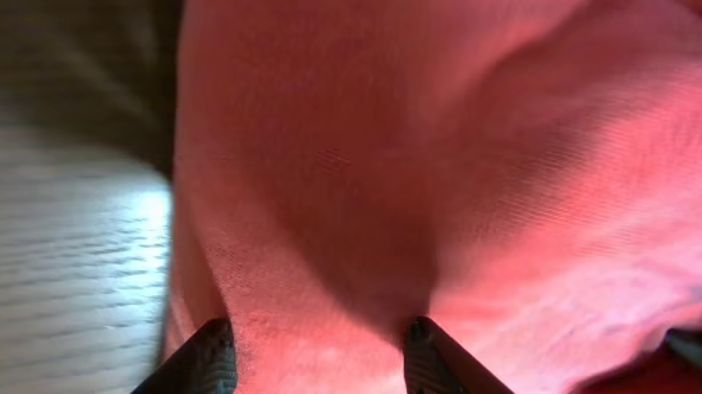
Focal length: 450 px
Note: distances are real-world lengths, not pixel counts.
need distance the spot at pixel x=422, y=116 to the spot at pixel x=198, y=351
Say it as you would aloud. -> seven centimetres
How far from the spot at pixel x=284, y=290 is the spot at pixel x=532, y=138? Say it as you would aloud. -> seven centimetres
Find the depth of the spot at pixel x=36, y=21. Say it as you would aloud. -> nine centimetres
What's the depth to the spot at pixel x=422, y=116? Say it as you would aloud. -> eleven centimetres
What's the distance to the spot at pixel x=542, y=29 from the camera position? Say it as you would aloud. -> eleven centimetres
